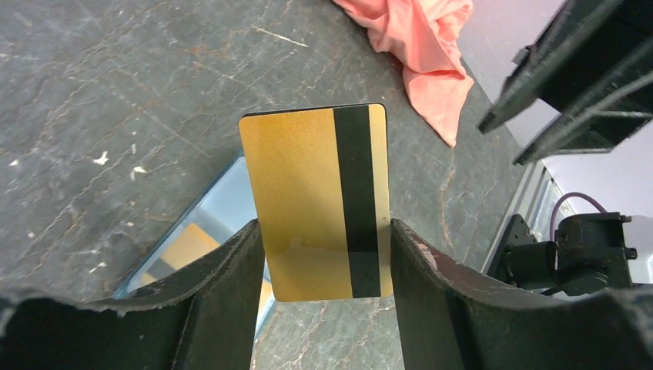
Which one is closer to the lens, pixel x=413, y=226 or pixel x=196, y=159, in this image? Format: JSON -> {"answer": "pixel x=196, y=159"}
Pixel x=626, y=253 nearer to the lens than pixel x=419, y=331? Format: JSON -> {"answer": false}
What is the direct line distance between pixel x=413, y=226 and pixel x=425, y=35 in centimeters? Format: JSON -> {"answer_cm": 24.3}
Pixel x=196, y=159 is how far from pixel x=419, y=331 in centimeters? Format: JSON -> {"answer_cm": 23.9}
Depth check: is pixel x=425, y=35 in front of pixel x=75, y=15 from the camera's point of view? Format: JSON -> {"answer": false}
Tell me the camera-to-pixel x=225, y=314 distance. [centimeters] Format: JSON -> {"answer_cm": 8.7}
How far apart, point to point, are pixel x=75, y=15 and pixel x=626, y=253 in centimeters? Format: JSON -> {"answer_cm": 56.7}
